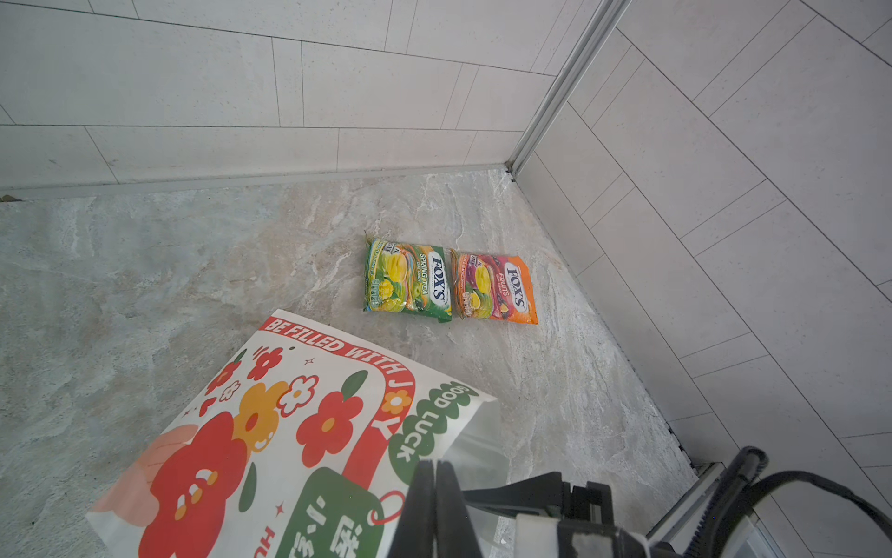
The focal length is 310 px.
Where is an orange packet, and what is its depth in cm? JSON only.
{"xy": [494, 283], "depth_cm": 54.7}
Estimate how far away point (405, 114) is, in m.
0.585
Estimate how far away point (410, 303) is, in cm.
48.6
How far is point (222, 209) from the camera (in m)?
0.487
